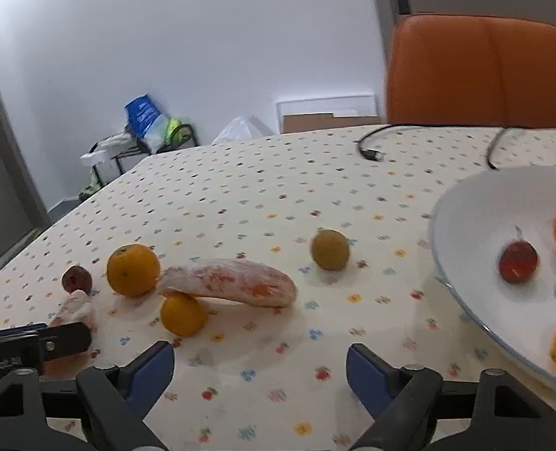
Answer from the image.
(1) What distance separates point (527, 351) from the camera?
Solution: The distance from the camera to point (527, 351) is 14.4 cm.
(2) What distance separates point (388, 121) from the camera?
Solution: The distance from the camera to point (388, 121) is 51.3 cm.
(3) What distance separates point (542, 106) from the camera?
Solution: The distance from the camera to point (542, 106) is 52.0 cm.
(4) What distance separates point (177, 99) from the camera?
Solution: The distance from the camera to point (177, 99) is 186.2 cm.
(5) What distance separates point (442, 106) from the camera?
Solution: The distance from the camera to point (442, 106) is 52.1 cm.
